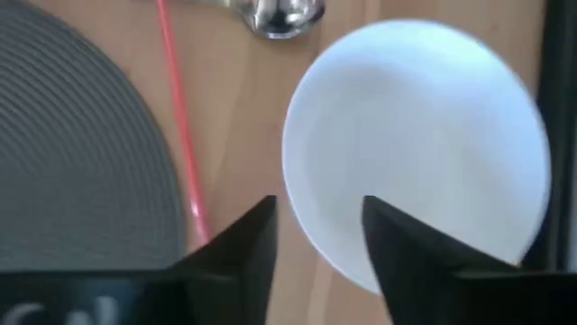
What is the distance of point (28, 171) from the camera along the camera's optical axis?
7.33 inches

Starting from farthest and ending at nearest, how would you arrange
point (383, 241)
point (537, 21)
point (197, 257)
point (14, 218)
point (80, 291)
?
1. point (537, 21)
2. point (14, 218)
3. point (383, 241)
4. point (197, 257)
5. point (80, 291)

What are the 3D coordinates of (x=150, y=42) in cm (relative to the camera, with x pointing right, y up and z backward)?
(-10.4, 8.8, -21.9)

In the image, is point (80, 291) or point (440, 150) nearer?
point (80, 291)

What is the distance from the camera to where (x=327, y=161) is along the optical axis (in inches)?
8.66

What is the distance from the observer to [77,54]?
0.676ft

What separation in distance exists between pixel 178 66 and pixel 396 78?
0.562 feet

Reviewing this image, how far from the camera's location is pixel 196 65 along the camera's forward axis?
0.222 meters

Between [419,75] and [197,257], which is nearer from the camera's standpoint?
[197,257]

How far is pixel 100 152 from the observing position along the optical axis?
19.7cm

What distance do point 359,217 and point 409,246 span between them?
14.7 centimetres

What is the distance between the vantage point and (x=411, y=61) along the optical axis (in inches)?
9.34

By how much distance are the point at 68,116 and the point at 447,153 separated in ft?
0.920

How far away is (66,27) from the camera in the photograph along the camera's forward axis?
208mm

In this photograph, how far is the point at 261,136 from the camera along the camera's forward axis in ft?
0.722

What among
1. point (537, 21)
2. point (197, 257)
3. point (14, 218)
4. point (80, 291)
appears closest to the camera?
point (80, 291)

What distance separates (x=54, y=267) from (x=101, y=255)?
1.05 inches

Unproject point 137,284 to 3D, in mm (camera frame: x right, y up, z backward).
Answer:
(-17, -14, -33)

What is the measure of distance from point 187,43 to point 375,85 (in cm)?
15.1

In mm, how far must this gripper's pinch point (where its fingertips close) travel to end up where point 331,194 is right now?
109

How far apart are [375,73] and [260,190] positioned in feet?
0.429

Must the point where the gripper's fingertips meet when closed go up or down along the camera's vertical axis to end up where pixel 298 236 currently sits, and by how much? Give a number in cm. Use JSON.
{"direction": "down", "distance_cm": 3.7}

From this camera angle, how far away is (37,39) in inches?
7.98

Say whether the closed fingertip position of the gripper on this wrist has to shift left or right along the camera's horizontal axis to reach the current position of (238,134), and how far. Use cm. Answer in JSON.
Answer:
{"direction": "left", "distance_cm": 4.7}

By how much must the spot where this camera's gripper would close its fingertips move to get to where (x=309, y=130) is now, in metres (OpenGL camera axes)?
(0.005, 0.040, -0.107)

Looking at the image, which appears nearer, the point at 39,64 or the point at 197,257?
the point at 197,257

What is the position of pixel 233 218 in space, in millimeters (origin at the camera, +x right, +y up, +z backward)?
(-15, -16, -80)
